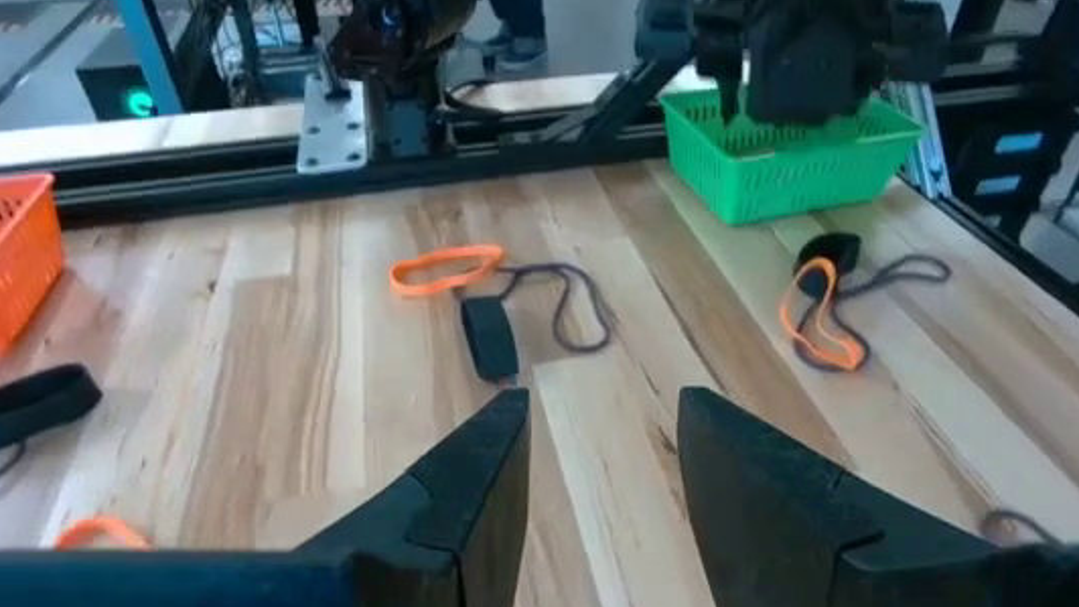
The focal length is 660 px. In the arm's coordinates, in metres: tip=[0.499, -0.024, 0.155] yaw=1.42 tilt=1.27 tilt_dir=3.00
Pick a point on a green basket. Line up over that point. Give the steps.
Green basket: pixel (765, 171)
Where the gripper would land: below the image
Error right in the image ~ 0.122 m
Error up in the image ~ 0.309 m
Image right, in the arm's axes = (cos(yaw), sin(yaw)) = (cos(1.42), sin(1.42)) = (0.150, 0.989)
Image up, in the arm's axes = (-sin(yaw), cos(yaw)) = (-0.989, 0.150)
Move = error right * image right + error up * image up = 0.122 * (0.150, 0.989) + 0.309 * (-0.989, 0.150) = (-0.287, 0.167) m
Goal = tip + move = (0.499, -0.024) + (-0.287, 0.167) = (0.212, 0.143) m
Length of the move = sqrt((-0.287)**2 + 0.167**2) = 0.332 m
Lined up before moving (within 0.02 m)? 0.332 >= 0.02, so no
